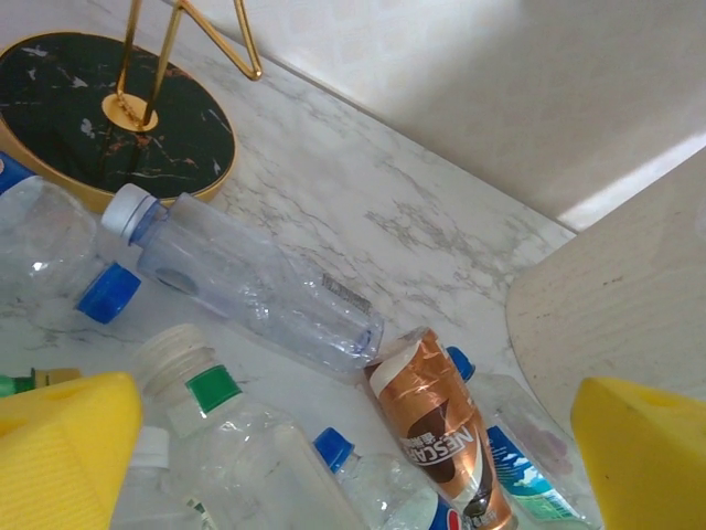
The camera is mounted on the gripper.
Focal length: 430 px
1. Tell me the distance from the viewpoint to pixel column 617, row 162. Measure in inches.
Roughly 24.1 inches from the viewpoint.
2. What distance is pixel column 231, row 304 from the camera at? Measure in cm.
It's 25.7 centimetres away.
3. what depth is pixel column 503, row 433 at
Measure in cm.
About 30.6 centimetres.
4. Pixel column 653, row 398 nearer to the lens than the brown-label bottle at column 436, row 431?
Yes
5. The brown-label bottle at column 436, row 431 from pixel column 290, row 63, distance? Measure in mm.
It comes to 411 millimetres.
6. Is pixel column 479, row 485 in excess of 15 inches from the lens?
No
